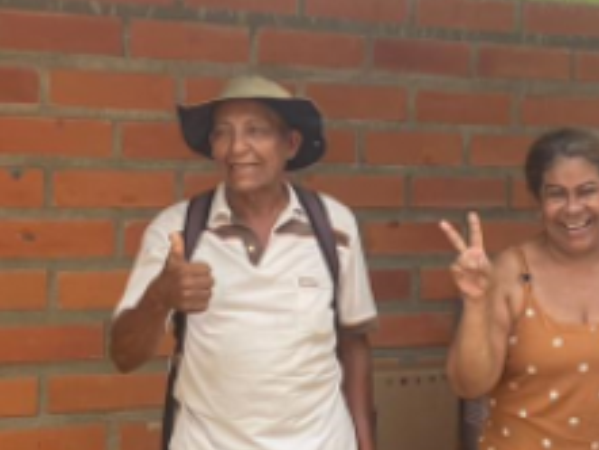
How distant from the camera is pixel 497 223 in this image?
12.6 feet

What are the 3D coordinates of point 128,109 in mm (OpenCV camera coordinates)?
(-442, -298, 3358)

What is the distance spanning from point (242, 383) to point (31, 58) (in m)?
1.07

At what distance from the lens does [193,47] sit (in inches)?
135

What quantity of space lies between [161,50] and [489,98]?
1.02 m

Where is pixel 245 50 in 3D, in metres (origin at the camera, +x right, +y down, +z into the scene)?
(-0.14, -0.47, 3.48)

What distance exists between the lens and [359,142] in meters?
3.62

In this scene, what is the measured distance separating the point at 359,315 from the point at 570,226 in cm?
54

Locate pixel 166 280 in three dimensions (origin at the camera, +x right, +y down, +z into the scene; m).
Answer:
(-0.28, 0.12, 2.67)

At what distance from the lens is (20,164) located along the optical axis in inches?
128

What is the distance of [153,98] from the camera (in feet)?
11.1

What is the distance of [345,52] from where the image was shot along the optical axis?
11.8ft

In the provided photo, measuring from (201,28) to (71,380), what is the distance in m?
1.00

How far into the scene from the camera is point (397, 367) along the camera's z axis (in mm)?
3645

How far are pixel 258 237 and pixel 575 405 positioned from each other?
0.82 meters

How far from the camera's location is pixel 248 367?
2.74 meters

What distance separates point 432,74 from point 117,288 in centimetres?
112

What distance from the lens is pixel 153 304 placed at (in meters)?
2.70
